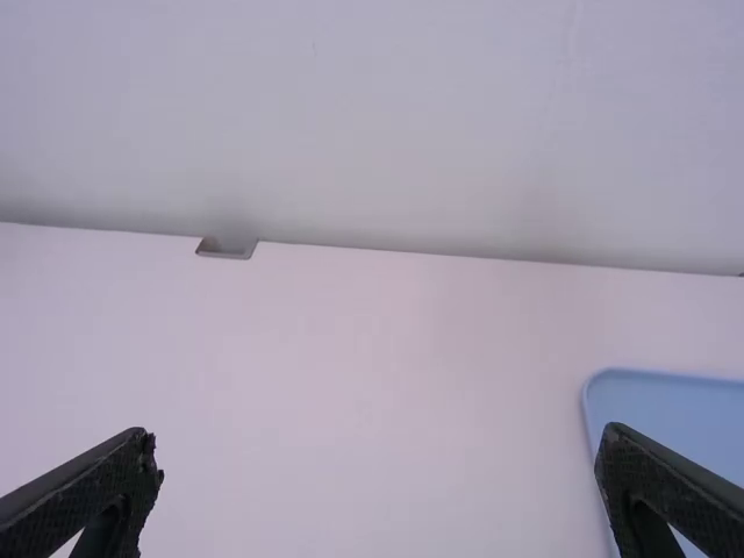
I want to know the distance between the gripper fingertips and the blue tray @ (691, 413).
[A] 20.3 cm
[B] 11.2 cm
[C] 36.9 cm
[C]
